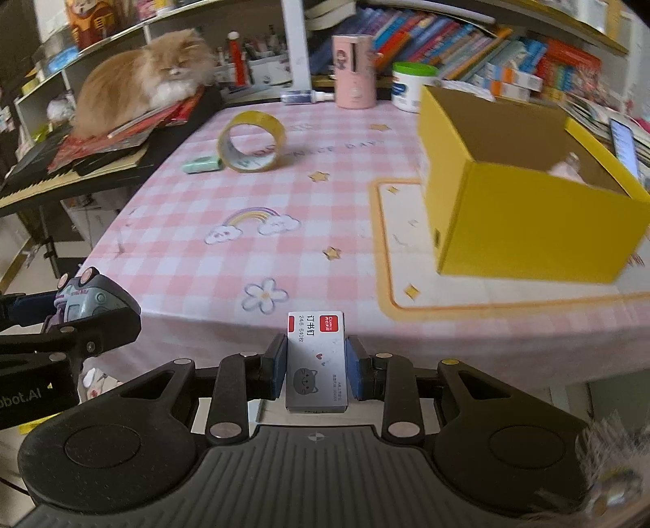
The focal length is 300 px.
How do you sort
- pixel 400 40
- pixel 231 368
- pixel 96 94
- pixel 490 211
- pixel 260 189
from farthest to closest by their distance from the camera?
1. pixel 400 40
2. pixel 96 94
3. pixel 260 189
4. pixel 490 211
5. pixel 231 368

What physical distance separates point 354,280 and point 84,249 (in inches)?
78.34

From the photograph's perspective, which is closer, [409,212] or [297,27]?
[409,212]

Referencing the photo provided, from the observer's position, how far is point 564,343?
218mm

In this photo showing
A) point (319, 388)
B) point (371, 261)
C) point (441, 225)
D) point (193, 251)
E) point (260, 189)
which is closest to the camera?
point (319, 388)

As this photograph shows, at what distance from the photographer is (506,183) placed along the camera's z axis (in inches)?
7.15

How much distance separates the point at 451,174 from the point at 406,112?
0.431m

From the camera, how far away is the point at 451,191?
0.223 m

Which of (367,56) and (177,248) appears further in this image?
(367,56)

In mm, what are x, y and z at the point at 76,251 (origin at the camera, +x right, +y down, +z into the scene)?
(-1579, -124, 1567)

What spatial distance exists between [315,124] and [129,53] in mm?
529

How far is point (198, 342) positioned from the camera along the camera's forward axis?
283mm

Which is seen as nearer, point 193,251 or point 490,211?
point 490,211

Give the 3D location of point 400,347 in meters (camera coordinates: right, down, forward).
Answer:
(0.072, 0.064, 0.239)

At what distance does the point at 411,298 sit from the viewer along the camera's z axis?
0.834 feet

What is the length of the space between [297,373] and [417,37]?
2.606 feet

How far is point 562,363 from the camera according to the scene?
244 mm

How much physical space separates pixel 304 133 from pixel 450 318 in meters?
0.411

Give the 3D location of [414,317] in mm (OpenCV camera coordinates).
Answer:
(84, 39, 241)

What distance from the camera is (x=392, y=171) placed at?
1.288ft

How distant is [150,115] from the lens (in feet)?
1.731

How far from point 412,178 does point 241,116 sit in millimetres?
249

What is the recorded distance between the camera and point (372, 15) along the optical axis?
0.534 meters
